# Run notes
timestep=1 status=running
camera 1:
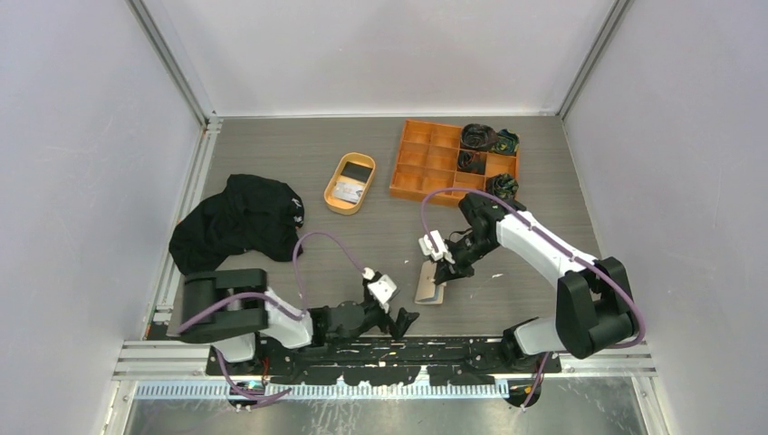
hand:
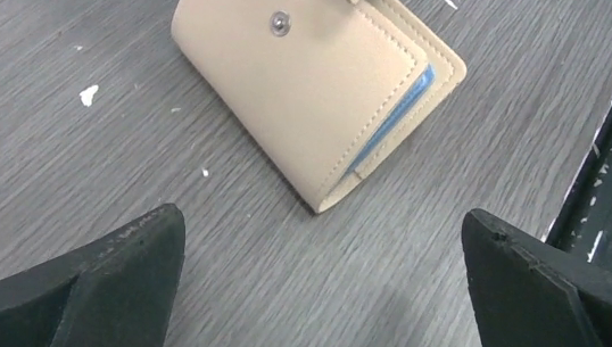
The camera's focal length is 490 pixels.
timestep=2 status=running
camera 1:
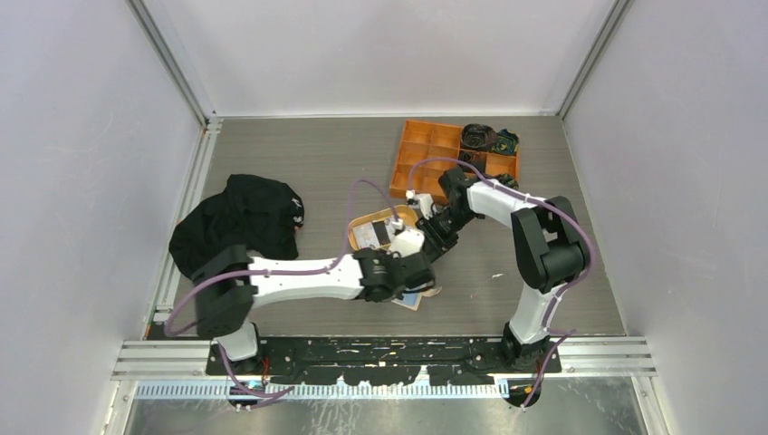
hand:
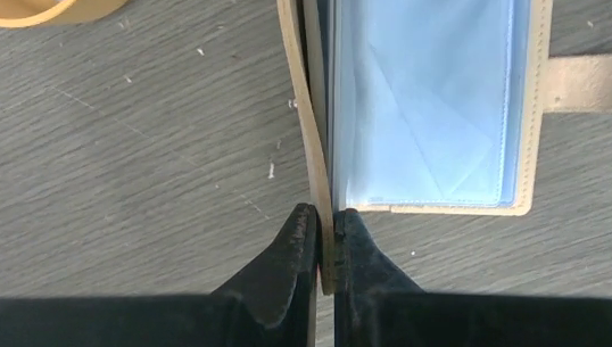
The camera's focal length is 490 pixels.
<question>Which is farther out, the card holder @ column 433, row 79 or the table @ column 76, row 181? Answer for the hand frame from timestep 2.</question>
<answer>Of the card holder @ column 433, row 79 and the table @ column 76, row 181, the one farther from the camera is the table.</answer>
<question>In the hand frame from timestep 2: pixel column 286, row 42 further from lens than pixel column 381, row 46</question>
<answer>no</answer>
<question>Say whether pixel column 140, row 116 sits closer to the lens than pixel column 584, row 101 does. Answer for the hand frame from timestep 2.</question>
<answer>no</answer>
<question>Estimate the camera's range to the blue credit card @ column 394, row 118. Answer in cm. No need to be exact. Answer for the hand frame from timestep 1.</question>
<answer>The z-distance from the camera to the blue credit card @ column 394, row 118 is 17 cm.</answer>
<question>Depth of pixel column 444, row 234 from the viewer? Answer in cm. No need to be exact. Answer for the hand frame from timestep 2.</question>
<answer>Along the camera's viewing axis, pixel column 444, row 234 is 21 cm out.</answer>
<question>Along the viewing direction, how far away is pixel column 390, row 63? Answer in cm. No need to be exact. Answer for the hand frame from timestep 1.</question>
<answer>Looking through the camera, pixel column 390, row 63 is about 16 cm away.</answer>
